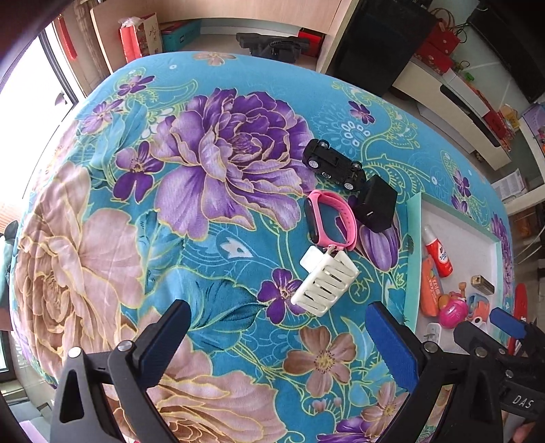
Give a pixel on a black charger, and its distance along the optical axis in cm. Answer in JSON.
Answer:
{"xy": [377, 208], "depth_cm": 19.6}

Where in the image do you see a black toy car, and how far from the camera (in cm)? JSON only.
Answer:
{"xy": [332, 163], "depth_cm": 20.0}

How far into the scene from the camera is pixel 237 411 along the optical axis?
148mm

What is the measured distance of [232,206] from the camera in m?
0.196

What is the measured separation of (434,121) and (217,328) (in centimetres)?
169.9

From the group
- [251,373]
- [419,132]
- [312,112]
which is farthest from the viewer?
[419,132]

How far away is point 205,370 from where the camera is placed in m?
0.155

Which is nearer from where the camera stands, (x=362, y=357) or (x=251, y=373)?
(x=251, y=373)

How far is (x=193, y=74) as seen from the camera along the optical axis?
230mm

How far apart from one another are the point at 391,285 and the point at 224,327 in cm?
18.2

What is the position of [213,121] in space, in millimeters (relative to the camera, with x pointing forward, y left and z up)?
(215, 76, 143)

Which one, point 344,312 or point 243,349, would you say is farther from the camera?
point 344,312

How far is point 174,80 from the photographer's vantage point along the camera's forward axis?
0.222 m

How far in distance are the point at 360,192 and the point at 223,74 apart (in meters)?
0.266

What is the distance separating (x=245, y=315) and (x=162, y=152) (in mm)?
193

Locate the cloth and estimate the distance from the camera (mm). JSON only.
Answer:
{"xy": [102, 238], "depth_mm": 162}

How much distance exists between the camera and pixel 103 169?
17.0cm

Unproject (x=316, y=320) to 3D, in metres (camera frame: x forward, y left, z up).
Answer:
(0.183, -0.038, -0.076)

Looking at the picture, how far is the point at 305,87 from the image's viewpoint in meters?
0.251

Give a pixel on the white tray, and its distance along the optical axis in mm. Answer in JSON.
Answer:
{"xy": [413, 258], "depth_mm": 203}

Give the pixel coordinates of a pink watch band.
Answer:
[328, 218]

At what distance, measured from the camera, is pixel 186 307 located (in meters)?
0.103
